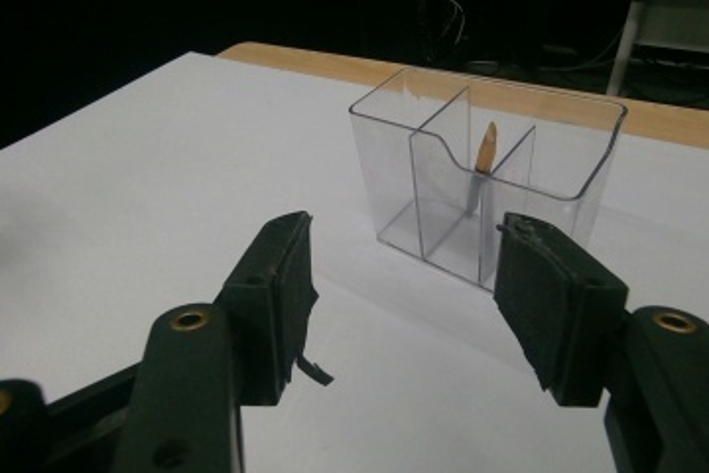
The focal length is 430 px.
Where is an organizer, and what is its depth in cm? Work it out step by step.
Position in the image: (428, 196)
Edge pixels: (457, 274), (493, 80)
Apparent size = sqrt((493 - 457)^2 + (274 - 80)^2) = 197 px
Physical size ≈ 11.4 cm
Depth = focal length * physical size / apparent size = 430 * 11.4 / 197 = 24.9 cm
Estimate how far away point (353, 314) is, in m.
0.264
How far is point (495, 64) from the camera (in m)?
1.937
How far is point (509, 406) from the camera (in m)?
0.211
